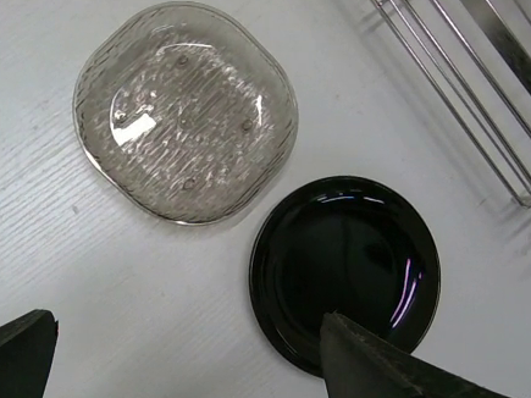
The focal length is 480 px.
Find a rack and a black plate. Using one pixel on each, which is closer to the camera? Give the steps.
Rack: pixel (505, 45), depth ≈ 27.4 cm
Black plate: pixel (346, 247), depth ≈ 35.7 cm
Depths: 27.4 < 35.7
Closer to the camera: rack
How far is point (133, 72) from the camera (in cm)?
34.3
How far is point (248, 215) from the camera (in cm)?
35.6
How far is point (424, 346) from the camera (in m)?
0.378
